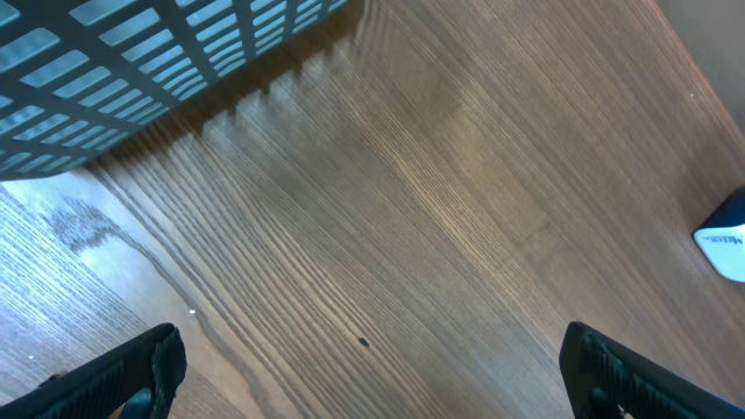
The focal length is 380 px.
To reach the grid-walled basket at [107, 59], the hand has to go left.
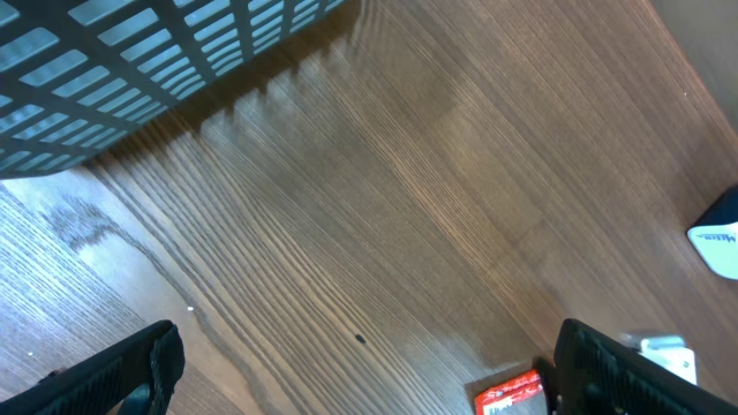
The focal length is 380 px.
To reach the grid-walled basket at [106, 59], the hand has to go left.
